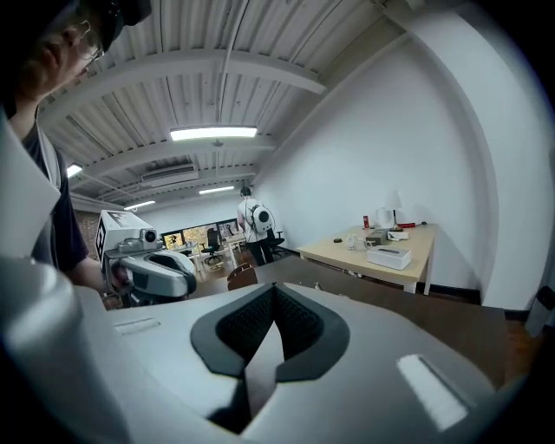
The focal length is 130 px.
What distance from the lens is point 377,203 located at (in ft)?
4.342

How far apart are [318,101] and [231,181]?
4627mm

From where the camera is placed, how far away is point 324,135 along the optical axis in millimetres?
1744

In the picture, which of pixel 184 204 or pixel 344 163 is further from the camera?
pixel 184 204

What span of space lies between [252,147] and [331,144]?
1757 mm

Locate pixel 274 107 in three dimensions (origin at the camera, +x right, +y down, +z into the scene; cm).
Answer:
(-2.9, -202.7, 194.9)

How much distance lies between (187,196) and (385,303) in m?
6.043

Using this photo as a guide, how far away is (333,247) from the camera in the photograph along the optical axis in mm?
1060

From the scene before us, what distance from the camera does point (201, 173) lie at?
3731 millimetres

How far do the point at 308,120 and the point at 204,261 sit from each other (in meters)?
5.019

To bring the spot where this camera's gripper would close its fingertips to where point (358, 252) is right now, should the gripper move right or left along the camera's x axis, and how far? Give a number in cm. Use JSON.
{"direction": "right", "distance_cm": 57.3}

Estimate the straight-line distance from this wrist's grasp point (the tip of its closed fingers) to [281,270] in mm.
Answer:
771

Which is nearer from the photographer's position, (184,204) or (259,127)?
(259,127)

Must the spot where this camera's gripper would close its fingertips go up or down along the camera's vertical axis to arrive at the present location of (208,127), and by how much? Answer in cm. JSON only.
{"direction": "up", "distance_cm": 126.8}

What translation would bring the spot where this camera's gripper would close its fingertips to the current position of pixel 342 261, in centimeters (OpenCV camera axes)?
(42.6, 21.1, 65.5)

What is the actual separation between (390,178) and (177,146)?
340.9 cm

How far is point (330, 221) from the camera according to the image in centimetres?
207.8

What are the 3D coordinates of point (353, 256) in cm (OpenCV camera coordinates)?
(51.2, 24.1, 78.1)

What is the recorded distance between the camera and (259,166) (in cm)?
405.7

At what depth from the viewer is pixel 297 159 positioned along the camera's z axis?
8.073 ft

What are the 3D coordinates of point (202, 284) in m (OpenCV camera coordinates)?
(-0.502, 0.444, 0.774)

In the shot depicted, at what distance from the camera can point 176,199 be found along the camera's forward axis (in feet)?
14.880

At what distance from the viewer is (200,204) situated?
4.917 m

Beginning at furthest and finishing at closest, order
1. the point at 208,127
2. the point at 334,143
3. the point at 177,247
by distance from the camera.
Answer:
the point at 177,247 > the point at 334,143 > the point at 208,127

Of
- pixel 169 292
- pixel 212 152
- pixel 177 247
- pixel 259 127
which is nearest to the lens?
pixel 169 292

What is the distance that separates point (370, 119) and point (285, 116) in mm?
1719
